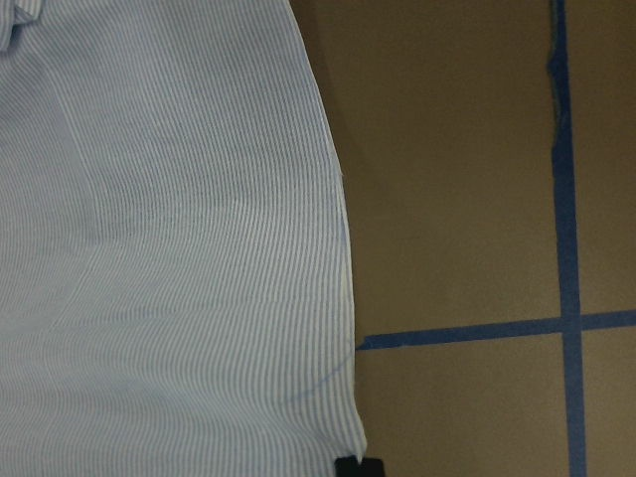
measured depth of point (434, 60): 225 mm
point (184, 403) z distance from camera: 247 mm
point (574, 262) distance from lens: 246 mm
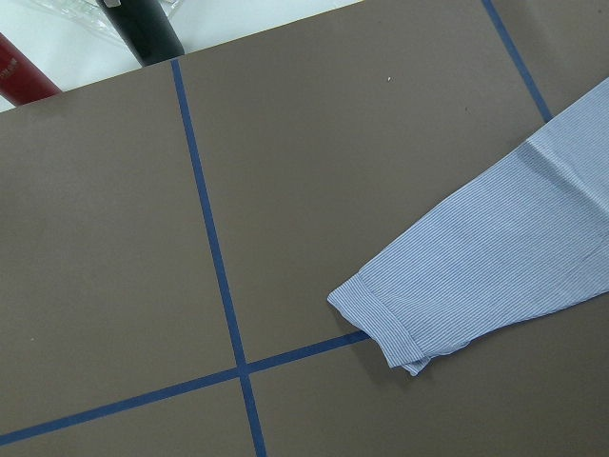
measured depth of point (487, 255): 459 mm
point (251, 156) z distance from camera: 521 mm
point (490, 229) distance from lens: 467 mm
